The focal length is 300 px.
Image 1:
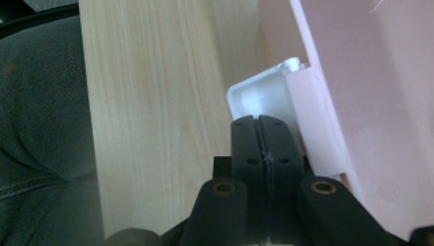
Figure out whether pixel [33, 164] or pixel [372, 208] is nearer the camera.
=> Pixel [372, 208].
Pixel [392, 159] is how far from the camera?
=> 19.4 centimeters.
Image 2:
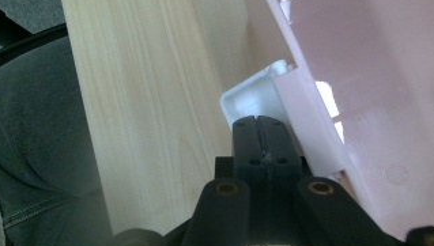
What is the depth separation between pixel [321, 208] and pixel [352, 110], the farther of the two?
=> 13.3 centimeters.
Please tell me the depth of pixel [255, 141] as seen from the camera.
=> 9.3 centimeters.
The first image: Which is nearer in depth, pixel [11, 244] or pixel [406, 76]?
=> Pixel [406, 76].
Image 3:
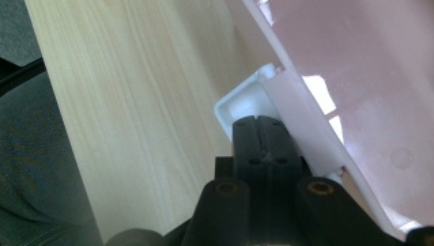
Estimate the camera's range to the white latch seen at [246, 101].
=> 13.4 centimeters.
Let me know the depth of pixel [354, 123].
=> 19.7 centimeters.
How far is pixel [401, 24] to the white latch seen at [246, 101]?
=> 13.7 centimeters.
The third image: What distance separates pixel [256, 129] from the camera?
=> 10.8 centimeters.
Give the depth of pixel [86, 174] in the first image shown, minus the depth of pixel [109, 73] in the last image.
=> 12.3 centimeters.
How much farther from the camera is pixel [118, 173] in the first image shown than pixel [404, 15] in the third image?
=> 3.5 centimeters.
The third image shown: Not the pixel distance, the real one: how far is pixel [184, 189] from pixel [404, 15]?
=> 19.7 centimeters.
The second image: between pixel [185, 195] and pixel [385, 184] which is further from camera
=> Pixel [185, 195].
